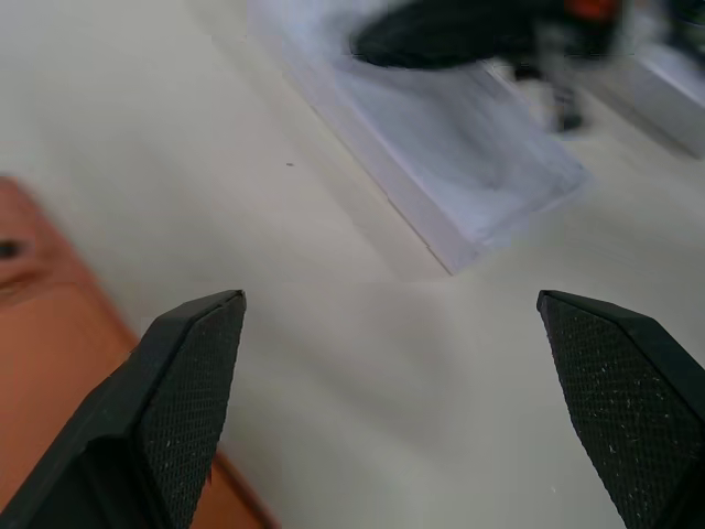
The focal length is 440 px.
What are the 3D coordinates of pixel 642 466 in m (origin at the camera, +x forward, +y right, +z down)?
(0.066, 0.045, 0.031)

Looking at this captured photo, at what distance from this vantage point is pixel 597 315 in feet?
0.26

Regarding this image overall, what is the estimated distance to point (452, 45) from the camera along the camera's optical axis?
179 millimetres

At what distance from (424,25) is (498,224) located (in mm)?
92

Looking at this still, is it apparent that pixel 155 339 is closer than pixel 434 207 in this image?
Yes

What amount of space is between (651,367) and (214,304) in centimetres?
7.7

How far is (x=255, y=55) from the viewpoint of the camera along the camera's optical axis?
0.21 meters

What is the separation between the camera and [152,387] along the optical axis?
2.38 inches

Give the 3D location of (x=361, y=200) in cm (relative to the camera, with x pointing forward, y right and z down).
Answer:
(19.7, 0.4, -3.0)

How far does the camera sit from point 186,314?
0.255 ft

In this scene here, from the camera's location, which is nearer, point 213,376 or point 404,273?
point 213,376

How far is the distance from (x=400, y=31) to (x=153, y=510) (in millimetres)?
186

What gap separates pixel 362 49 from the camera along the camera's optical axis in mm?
190

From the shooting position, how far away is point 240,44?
8.26 inches

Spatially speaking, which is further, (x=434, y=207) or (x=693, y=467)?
(x=434, y=207)

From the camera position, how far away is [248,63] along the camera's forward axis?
20.6 centimetres

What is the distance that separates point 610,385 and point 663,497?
0.02 metres
